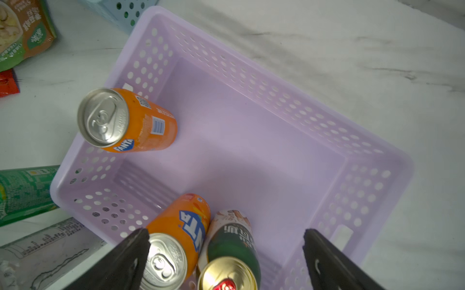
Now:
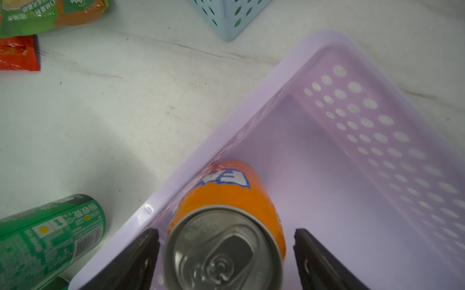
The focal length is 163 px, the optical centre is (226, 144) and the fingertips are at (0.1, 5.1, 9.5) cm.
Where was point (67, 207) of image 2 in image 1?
[49, 166]
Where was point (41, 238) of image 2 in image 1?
[32, 175]
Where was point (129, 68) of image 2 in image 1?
[78, 73]
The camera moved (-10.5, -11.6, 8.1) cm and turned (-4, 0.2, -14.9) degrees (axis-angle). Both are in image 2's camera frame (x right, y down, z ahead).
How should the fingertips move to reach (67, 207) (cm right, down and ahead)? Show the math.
In image 1: (49, 166)
Lens distortion: small
With the camera's turn undone = (49, 166) rotated by (4, -0.2, 14.9) degrees = (49, 108)
Shift in y = 108 - 207 = -99 px
Pixels from centre = 108 - 144 = -36 px
Depth = (focal length × move down - pixels from centre × move ahead) / shift = (163 × (-11.6) - (-36) × 8.1) / (-99) = (-1890.8 - (-291.6)) / (-99) = -1599.2 / (-99) = 16.2 cm
Right of the camera ≈ -15.8 cm
Down from the camera ≈ 5.8 cm
Offset = (right, down, depth) - fingertips = (-15.8, 5.8, 16.2) - (0.1, 5.1, 9.5) = (-15.9, 0.7, 6.7) cm
Is that point where the fingertips would close? no
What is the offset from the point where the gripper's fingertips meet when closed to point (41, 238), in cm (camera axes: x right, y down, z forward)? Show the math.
In image 1: (32, 175)
Lens distortion: small
With the camera's turn undone = (32, 175) rotated by (4, -0.2, 14.9) degrees = (31, 113)
Shift in y = 113 - 238 = -125 px
Pixels from centre = 113 - 144 = -31 px
Depth = (focal length × move down - pixels from centre × move ahead) / shift = (163 × (-11.6) - (-31) × 8.1) / (-125) = (-1890.8 - (-251.1)) / (-125) = -1639.7 / (-125) = 13.1 cm
Right of the camera ≈ -14.9 cm
Down from the camera ≈ 7.1 cm
Offset = (right, down, depth) - fingertips = (-14.9, 7.1, 13.1) - (0.1, 5.1, 9.5) = (-15.0, 2.0, 3.6) cm
Is that point where the fingertips would close? no
